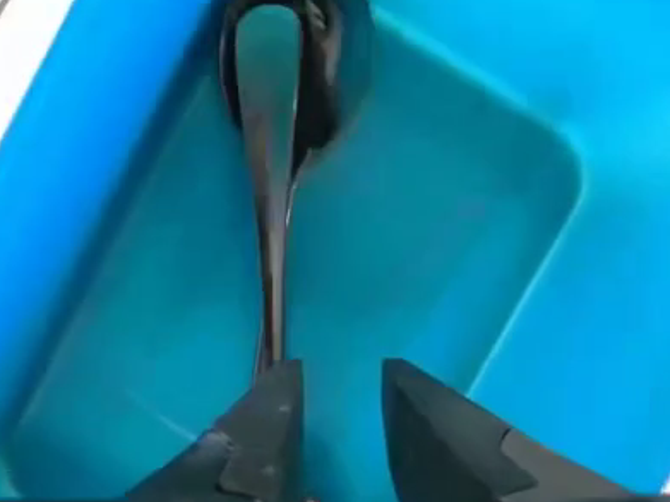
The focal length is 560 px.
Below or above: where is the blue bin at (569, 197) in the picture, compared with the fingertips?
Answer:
above
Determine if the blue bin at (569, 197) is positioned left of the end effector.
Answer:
no
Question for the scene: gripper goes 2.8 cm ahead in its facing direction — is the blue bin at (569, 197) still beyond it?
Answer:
yes
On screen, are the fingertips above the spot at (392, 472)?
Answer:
yes
